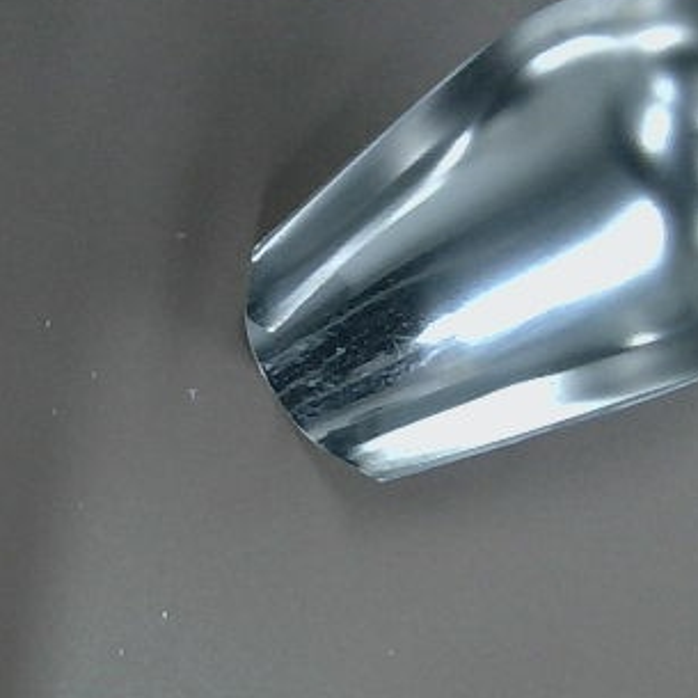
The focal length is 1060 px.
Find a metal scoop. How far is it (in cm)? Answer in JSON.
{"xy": [554, 211], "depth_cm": 26.8}
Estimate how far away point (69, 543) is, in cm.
29.5
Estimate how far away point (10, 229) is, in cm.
28.7
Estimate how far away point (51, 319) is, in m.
0.289
